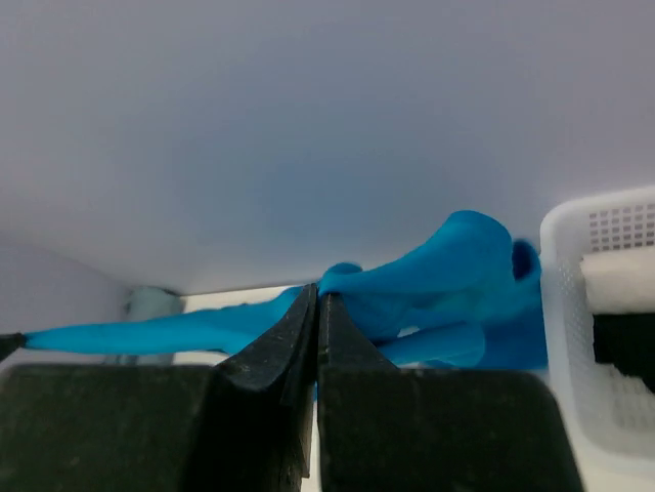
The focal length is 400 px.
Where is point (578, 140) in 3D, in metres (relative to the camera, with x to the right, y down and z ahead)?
(0.220, -0.093, 0.361)

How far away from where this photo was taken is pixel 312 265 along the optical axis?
0.67 metres

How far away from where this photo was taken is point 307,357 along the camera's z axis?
82 millimetres

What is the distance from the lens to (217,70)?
0.34 m

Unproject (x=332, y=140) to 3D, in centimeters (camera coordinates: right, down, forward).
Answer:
(-0.4, -10.2, 39.9)

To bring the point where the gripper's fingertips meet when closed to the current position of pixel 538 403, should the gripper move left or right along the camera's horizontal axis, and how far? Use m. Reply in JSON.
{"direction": "right", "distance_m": 0.022}

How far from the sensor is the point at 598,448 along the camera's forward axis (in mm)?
336

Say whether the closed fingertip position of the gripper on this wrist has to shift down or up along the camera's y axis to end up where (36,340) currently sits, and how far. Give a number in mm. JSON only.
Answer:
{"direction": "down", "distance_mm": 105}

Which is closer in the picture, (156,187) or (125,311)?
(156,187)

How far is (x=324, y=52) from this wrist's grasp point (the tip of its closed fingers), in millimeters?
231

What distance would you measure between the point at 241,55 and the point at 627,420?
509 mm

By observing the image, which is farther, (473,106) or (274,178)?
(274,178)

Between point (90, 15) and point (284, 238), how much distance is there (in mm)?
353

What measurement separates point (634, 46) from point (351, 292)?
29.0 cm

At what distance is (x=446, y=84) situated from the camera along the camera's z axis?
1.063 ft

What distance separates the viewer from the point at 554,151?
1.231 feet

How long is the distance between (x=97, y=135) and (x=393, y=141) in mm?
318

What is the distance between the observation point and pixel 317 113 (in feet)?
1.21

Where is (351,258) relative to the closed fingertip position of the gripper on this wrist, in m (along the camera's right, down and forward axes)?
(0.030, 0.005, 0.481)

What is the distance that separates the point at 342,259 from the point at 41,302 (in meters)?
0.59

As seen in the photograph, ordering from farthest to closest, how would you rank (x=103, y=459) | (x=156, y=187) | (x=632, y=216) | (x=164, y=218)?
(x=164, y=218) > (x=156, y=187) > (x=632, y=216) > (x=103, y=459)

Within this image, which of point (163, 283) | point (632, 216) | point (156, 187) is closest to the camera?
point (632, 216)

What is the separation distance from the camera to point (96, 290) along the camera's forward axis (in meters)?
0.86

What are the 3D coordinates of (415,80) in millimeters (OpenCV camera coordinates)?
(64, -132, 323)

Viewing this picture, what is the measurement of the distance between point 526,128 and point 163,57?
0.32m

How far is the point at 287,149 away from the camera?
416mm

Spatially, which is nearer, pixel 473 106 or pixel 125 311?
pixel 473 106
